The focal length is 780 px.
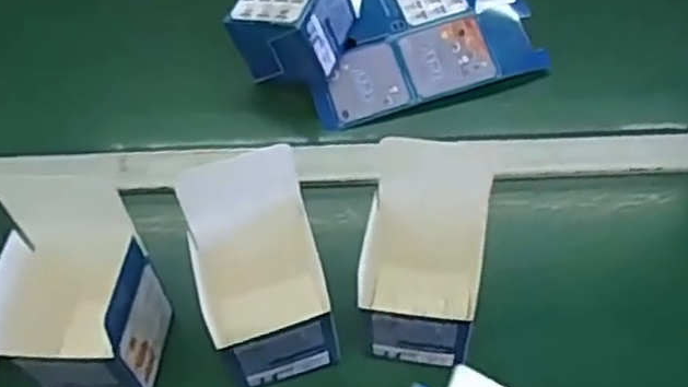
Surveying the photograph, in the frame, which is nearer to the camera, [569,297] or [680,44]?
[569,297]

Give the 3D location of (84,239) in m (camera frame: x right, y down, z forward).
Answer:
(-0.205, 0.037, 0.644)

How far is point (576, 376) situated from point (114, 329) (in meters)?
0.39

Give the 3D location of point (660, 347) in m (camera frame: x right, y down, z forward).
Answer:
(0.275, 0.134, 0.655)

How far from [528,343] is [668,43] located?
19.20 inches

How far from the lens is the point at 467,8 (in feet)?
2.50

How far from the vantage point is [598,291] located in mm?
670

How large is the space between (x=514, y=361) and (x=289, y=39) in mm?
352

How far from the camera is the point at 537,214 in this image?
2.246ft

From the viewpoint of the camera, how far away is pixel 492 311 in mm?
696

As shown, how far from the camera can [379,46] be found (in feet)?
2.49

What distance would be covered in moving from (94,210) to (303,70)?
22.2 centimetres

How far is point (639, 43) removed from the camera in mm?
971

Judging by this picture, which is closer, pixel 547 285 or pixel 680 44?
pixel 547 285

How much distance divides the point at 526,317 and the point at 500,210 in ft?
0.33

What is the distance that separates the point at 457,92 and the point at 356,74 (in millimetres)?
100

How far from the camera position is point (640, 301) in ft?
2.17

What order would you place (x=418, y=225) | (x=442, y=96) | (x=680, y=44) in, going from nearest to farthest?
(x=418, y=225)
(x=442, y=96)
(x=680, y=44)

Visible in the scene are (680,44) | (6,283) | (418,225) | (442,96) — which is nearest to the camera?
(6,283)

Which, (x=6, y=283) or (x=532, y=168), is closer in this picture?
(x=6, y=283)

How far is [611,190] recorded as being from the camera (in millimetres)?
681

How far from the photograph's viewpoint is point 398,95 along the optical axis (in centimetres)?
73.9

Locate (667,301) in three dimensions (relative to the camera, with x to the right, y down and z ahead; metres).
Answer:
(0.283, 0.095, 0.658)
